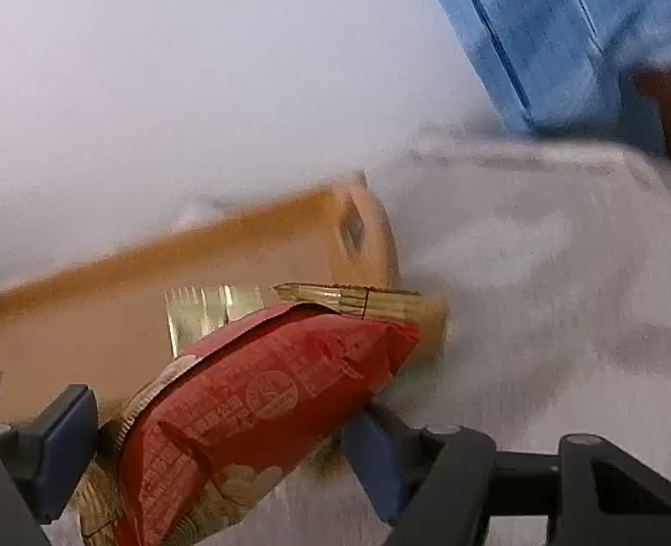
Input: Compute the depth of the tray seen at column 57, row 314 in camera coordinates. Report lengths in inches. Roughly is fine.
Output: Approx. 17 inches.
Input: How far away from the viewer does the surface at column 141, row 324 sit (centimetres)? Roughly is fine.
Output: Approx. 37 centimetres.
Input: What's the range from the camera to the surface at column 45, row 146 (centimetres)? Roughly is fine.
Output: Approx. 69 centimetres.
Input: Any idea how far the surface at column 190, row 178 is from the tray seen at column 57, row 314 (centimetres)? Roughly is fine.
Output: Approx. 32 centimetres.
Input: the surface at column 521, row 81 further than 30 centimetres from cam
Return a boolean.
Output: True
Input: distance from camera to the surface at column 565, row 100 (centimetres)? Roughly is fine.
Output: Approx. 55 centimetres.
